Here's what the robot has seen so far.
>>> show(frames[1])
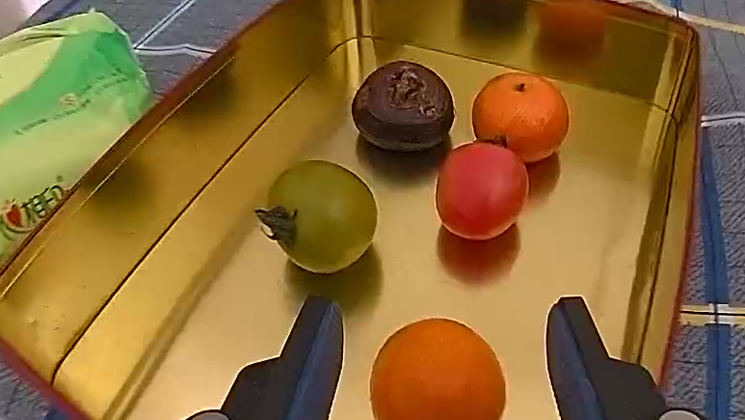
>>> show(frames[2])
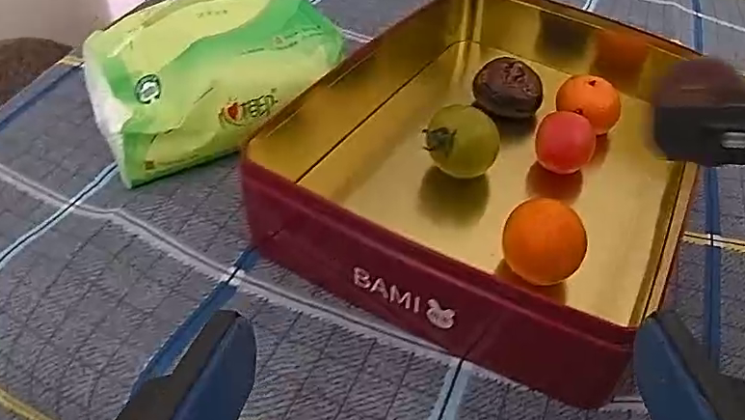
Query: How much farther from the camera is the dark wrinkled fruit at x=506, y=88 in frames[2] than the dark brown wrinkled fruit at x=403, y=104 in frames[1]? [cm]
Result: 10.7 cm
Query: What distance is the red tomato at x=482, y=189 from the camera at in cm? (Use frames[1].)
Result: 19.8 cm
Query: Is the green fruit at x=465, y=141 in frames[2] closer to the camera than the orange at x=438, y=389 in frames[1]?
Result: no
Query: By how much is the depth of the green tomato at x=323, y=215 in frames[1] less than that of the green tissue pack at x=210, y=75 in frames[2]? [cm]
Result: 9.0 cm
